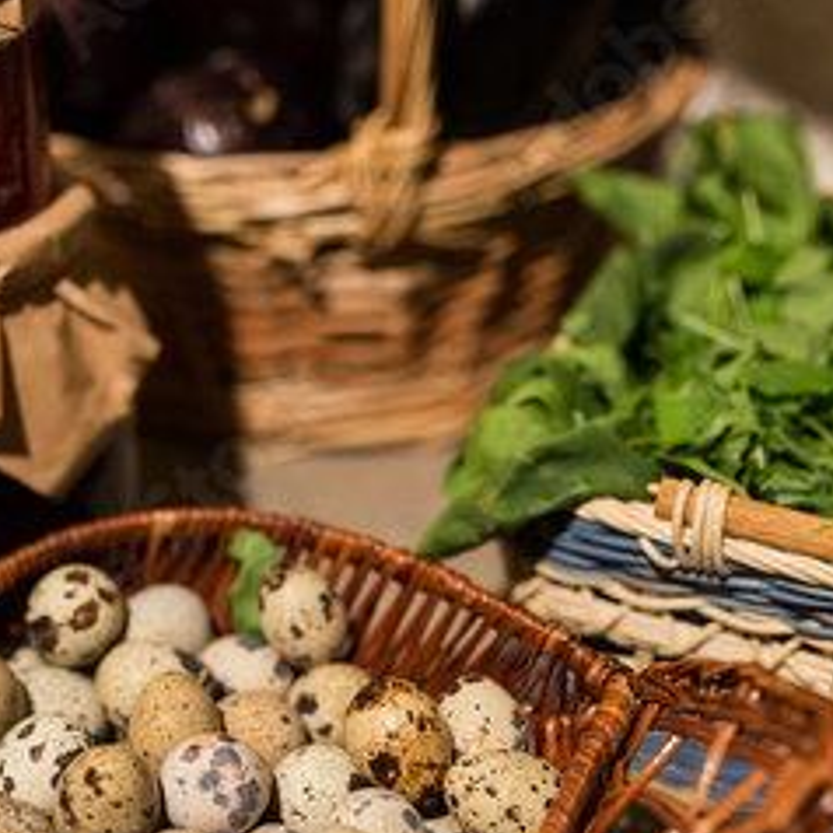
(1) If you measured straight from the green leaf near (250, 579) to the surface at (26, 628) with a ruler, what would you get?
Solution: 2.9 inches
(2) Would you say the surface at (383, 498) is behind the green leaf near (250, 579), depth-wise, from the camera's view? Answer yes or no.
Solution: yes
(3) The surface at (782, 194) is less than 15 inches from camera, true? Answer yes or no.
Solution: no
(4) Estimate depth: the surface at (26, 628).
Solution: 24.7 inches
(5) What's the z-distance of the surface at (337, 351) from the camera?
Solution: 30.5 inches
